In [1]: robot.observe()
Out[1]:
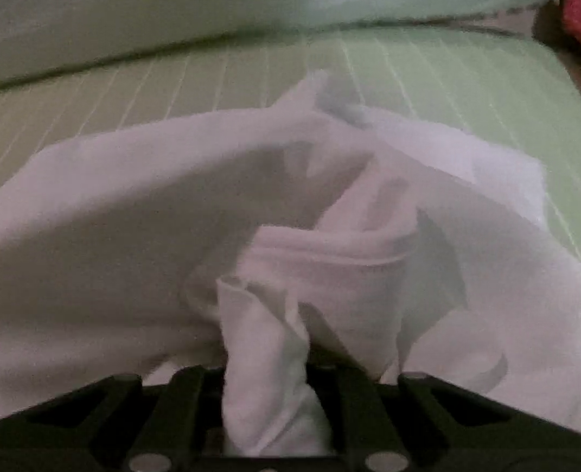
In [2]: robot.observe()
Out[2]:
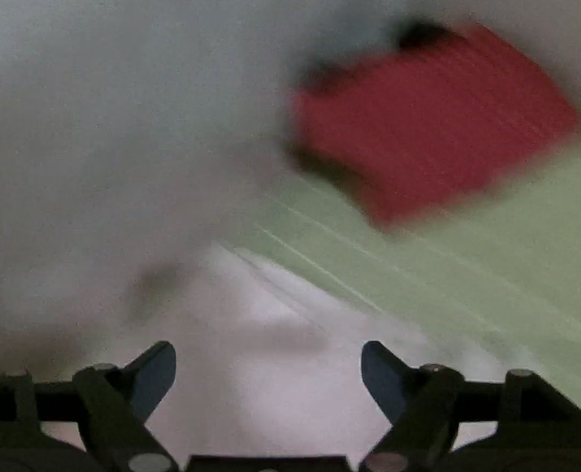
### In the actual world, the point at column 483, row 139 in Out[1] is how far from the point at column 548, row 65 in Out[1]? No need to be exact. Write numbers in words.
twenty-three centimetres

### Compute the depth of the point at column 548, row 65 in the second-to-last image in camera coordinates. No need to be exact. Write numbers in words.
thirty-seven centimetres

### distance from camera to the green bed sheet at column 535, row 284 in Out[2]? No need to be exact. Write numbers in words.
twenty-six centimetres

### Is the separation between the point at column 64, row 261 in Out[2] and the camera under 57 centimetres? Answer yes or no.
yes

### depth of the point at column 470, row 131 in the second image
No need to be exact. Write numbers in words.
thirty-five centimetres

